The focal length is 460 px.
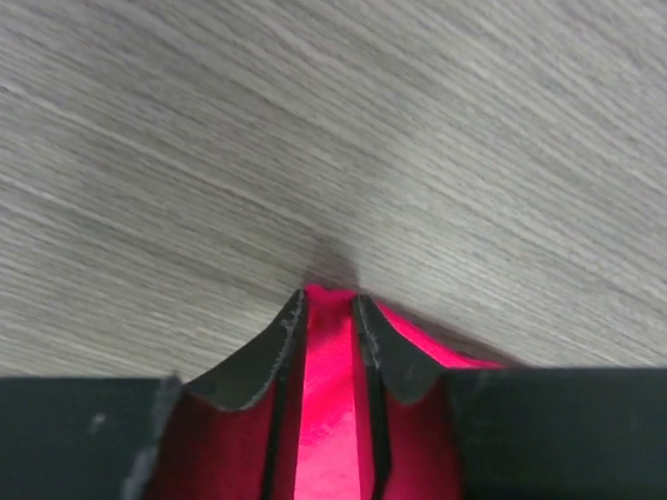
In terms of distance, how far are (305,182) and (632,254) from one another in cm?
12.1

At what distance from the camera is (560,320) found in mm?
171

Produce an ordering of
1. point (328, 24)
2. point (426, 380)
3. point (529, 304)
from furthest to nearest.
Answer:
point (529, 304), point (328, 24), point (426, 380)

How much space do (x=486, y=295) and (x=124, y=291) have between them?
0.394ft

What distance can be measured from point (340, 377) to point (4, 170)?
0.119 metres

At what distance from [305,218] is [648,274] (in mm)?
130

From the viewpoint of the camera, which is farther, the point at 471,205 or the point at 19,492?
the point at 471,205

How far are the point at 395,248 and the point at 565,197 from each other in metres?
0.059

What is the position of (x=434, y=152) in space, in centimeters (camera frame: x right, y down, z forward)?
(3.0, -2.9, 13.8)

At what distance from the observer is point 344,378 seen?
163mm

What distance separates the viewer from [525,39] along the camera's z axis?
12.7 centimetres

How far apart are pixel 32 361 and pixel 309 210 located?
102mm

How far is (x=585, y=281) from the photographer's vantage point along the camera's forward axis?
0.165 meters

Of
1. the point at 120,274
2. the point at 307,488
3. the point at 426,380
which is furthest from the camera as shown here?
the point at 307,488

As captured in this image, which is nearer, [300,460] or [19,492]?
[19,492]

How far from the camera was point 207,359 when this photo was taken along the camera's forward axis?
0.516 ft

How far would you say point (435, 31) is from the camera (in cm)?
12.4

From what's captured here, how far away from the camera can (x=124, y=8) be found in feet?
0.369

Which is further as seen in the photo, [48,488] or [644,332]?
[644,332]

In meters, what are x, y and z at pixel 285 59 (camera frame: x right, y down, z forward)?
(-0.013, -0.051, 0.122)

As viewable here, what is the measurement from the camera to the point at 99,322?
0.480ft

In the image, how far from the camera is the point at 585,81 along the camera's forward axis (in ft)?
0.442

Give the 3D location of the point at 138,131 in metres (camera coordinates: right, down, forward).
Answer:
(-0.053, -0.032, 0.125)
